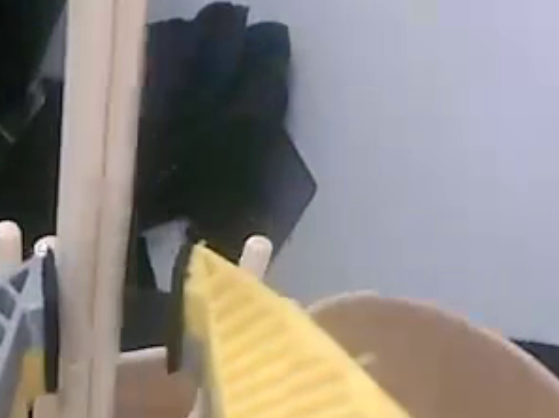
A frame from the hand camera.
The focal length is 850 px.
Measure how far the point at (422, 153) and the point at (520, 10) are from each other. I need it in m. Answer in a sentence.
Answer:
My estimate is 0.173 metres.
So how far away from us is the point at (422, 153) in this picture, in m? Tell me briefly.
Answer:
0.917 metres from the camera.
Tell me how far into the scene the point at (394, 74) sits, measured from the camera. I need it in m. Tell me briefly.
Answer:
0.957 metres from the camera.
From the camera, how far is the point at (509, 302), in m? Tell me briefly.
Answer:
Close to 0.826 metres.
Which one is less deep in the scene, the point at (211, 53) or the point at (520, 10)? Answer in a sentence.
Answer:
That's the point at (520, 10).
Say the depth of the point at (445, 66). I need it in m. Tell me briefly.
Answer:
About 0.896 metres from the camera.
What distance separates the point at (403, 136) from the camera, in m? Answer in a sentence.
Answer:
The point at (403, 136) sits about 0.942 metres away.
